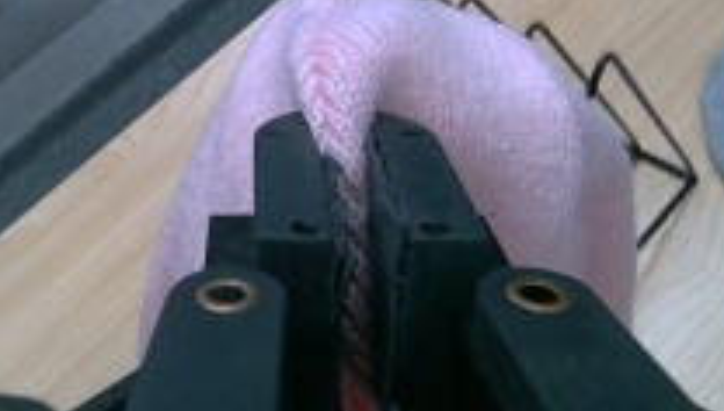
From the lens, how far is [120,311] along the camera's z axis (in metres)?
0.467

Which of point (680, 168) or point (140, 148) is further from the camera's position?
point (140, 148)

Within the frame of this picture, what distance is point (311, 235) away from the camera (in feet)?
0.264

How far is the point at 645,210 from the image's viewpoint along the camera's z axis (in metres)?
0.444

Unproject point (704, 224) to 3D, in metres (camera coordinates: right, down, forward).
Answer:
(0.181, 0.009, 0.434)

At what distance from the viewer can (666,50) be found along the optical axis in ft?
1.666

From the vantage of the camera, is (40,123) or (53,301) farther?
(40,123)

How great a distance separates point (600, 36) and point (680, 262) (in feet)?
0.576

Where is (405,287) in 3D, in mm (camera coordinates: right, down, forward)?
(4, 8, 82)

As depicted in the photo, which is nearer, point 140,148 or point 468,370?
point 468,370

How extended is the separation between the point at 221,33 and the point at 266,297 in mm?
1516

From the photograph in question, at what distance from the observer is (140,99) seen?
144.8 centimetres

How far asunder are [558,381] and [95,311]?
1.473ft

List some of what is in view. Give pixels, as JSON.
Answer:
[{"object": "pink beanie", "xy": [471, 88]}]

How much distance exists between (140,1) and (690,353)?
149.1 cm

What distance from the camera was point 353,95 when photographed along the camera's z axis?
10.9 centimetres

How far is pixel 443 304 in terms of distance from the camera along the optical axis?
83mm

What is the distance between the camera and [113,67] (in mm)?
1518
